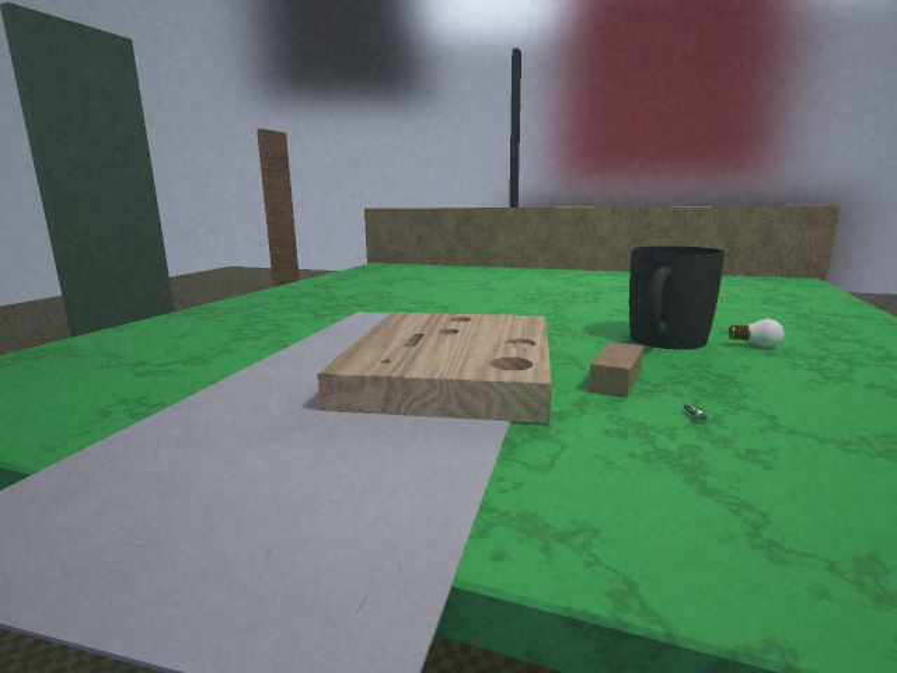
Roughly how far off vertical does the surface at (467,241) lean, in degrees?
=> 0°
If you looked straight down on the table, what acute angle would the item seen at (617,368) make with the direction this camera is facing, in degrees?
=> 29°
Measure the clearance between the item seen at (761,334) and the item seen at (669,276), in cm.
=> 1.5 centimetres
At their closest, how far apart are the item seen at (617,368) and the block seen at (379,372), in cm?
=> 2.9 centimetres
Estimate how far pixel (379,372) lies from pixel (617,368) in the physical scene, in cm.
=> 16.2 centimetres
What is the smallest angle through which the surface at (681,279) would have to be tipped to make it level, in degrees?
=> 89°
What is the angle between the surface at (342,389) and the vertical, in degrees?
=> 0°
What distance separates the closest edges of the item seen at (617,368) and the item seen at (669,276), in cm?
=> 3.5 centimetres
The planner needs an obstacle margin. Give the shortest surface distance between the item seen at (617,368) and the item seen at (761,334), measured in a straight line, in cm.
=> 12.1 centimetres
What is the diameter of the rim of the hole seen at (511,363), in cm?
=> 2.9 centimetres
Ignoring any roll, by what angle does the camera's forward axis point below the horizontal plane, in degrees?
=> 15°
